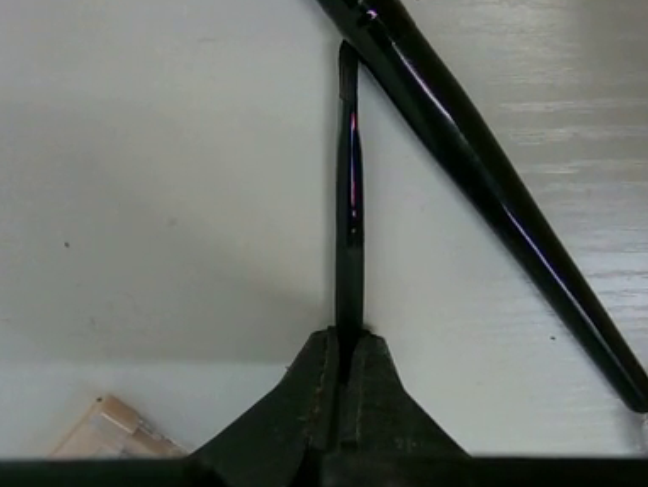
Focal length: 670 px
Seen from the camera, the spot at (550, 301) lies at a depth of 5.6 inches.
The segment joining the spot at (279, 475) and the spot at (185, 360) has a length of 3.5 inches.
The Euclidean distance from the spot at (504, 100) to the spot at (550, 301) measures 1.8 inches.
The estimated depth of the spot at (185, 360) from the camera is 6.2 inches.
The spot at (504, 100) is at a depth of 5.0 inches.
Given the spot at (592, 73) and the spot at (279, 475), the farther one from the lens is the spot at (592, 73).
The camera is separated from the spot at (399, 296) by 5.7 inches.
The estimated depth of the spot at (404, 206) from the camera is 5.4 inches.
